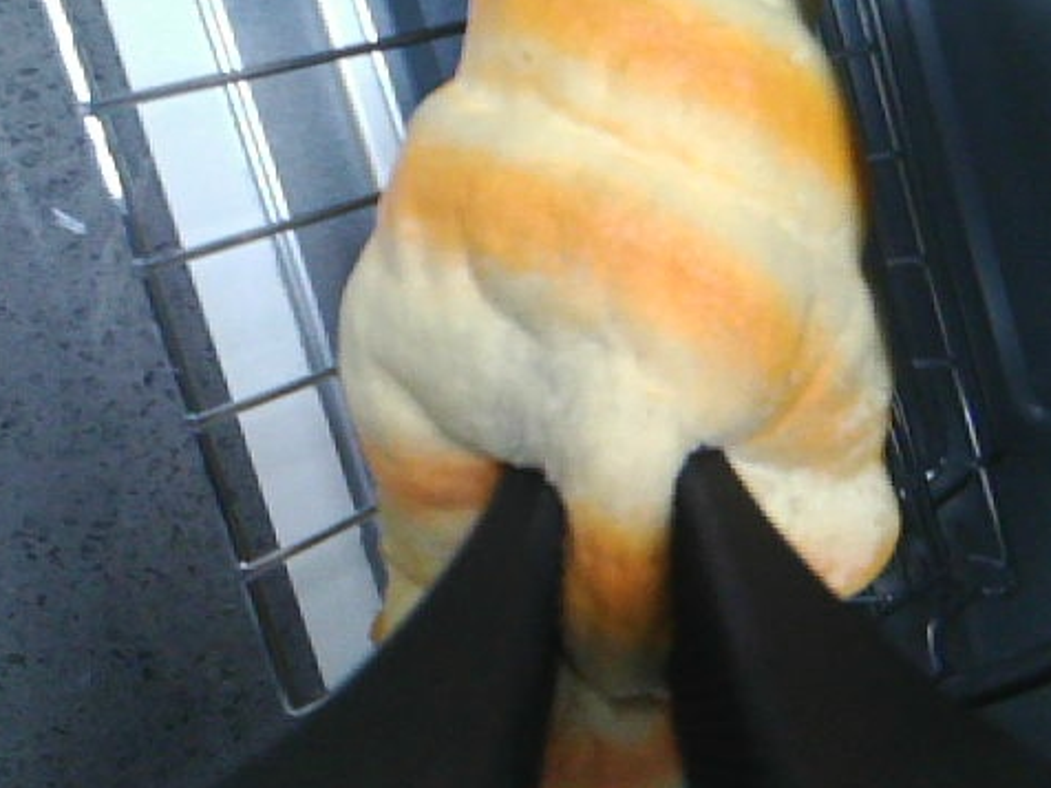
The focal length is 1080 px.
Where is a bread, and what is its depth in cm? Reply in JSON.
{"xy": [608, 283], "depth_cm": 10.6}
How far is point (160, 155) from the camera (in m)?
0.192
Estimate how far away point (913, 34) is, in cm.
31.0
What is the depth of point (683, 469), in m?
0.106
